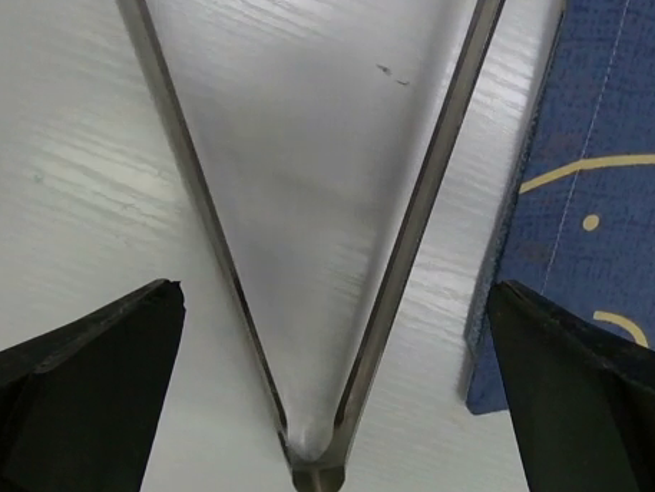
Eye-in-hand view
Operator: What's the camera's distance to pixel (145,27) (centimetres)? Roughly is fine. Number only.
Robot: 17
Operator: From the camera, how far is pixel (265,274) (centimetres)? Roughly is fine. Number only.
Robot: 20
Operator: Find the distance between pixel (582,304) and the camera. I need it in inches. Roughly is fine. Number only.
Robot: 8
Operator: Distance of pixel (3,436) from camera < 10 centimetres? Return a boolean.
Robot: True
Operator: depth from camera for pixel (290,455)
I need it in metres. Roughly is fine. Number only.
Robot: 0.23
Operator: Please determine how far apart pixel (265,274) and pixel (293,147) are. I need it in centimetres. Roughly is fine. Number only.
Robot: 5
